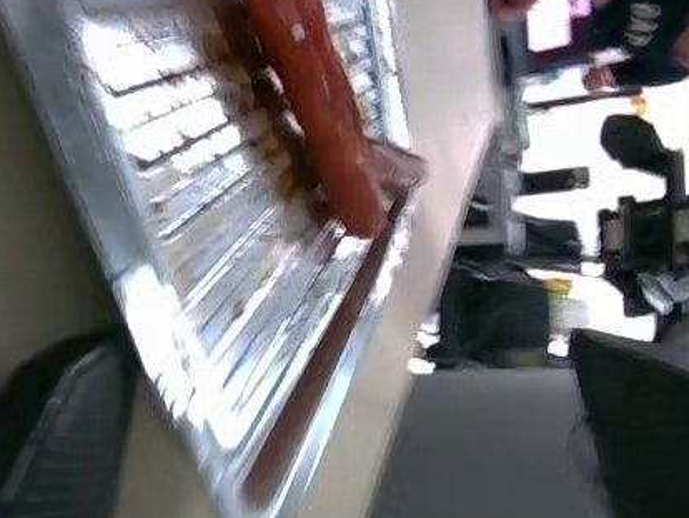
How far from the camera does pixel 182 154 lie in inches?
5.15

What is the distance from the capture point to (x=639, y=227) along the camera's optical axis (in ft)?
1.356

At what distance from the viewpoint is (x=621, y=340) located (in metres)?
0.094

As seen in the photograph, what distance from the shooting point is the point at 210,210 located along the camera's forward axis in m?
0.139

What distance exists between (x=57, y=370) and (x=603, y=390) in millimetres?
72

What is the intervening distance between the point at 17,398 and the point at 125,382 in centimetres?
2.1

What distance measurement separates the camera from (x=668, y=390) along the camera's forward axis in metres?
0.077

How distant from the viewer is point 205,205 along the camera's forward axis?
137mm

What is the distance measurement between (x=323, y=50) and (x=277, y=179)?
0.033 m

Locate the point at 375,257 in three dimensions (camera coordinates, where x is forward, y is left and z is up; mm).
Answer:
(221, -10, 0)

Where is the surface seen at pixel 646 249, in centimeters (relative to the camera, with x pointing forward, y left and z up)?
(41.1, -18.3, 0.6)

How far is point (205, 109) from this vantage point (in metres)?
0.140

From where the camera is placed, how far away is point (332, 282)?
0.192 m

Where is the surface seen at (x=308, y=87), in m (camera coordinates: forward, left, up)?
(0.162, 0.009, 0.041)

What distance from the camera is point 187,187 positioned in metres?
0.132

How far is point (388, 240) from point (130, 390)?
0.503ft
